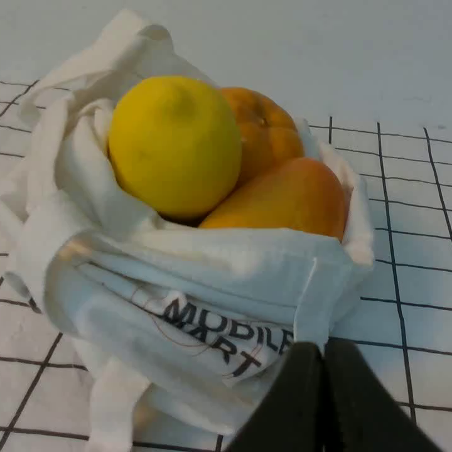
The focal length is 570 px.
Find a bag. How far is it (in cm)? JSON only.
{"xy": [182, 303], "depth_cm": 26.4}
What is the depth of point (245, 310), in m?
0.28
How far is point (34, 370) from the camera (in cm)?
28.2
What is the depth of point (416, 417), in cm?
29.0
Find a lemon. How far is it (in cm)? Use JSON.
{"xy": [174, 134], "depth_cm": 27.2}
